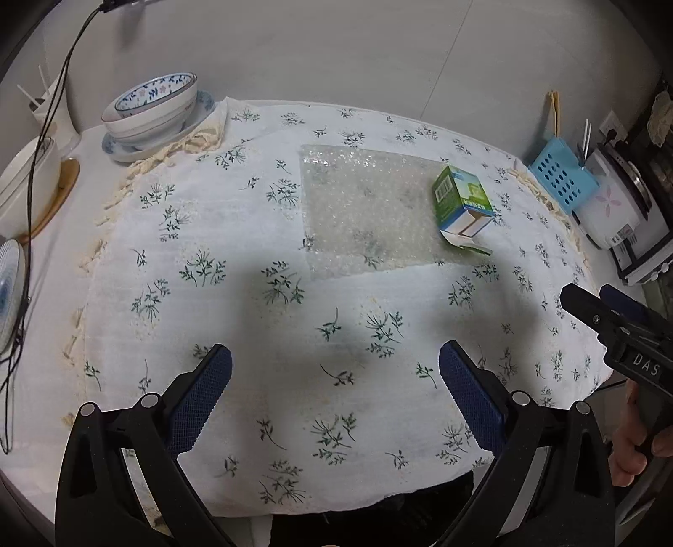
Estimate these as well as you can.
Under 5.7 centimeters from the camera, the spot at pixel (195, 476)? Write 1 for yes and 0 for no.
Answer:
0
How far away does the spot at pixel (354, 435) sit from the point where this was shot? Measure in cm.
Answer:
~18.3 centimeters.
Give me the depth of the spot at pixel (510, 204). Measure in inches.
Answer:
~14.6 inches.
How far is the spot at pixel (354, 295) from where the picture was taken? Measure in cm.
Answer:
~23.9 centimeters.
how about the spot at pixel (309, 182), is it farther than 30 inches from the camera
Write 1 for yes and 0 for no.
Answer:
0
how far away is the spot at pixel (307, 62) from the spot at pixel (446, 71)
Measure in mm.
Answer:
~246 millimeters.
